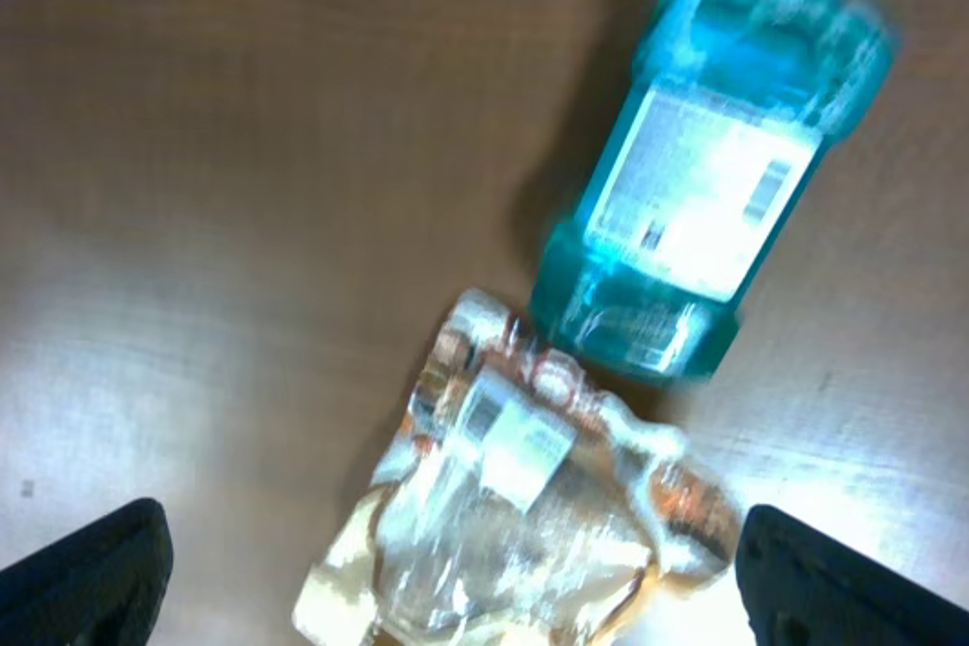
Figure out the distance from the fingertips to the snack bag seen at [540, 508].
0.168 m.
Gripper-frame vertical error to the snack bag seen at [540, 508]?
0.108 m down.
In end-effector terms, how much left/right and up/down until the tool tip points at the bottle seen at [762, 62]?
0.096 m to the right, 0.067 m up.
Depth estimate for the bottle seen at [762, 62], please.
0.184 m.
